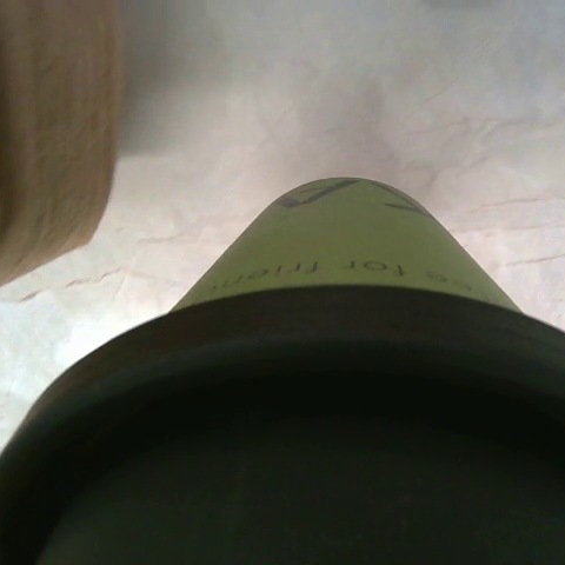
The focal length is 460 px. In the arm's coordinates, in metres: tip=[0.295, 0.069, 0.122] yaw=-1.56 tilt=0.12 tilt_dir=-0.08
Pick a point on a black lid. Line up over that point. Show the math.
Black lid: at (338, 447)
Going straight down, the gripper lands at: (334, 278)
Gap right in the image ≈ 0.000 m
Gap up in the image ≈ 0.033 m (measured in the arm's xy plane; from this camera angle, the point appears below the landing spot)
Image right, in the arm's axes = (cos(yaw), sin(yaw)) = (cos(-1.56), sin(-1.56)) = (0.011, -1.000)
Image up, in the arm's axes = (-sin(yaw), cos(yaw)) = (1.000, 0.011)
Move = gap right · image right + gap up · image up = 0.000 · (0.011, -1.000) + 0.033 · (1.000, 0.011) = (0.033, 0.000) m
Target = tip + move = (0.295, 0.069) + (0.033, 0.000) = (0.328, 0.069) m
Length of the move = √(0.033² + 0.000²) = 0.033 m
Already lined up (within 0.02 m)? 0.033 ≥ 0.02, so no
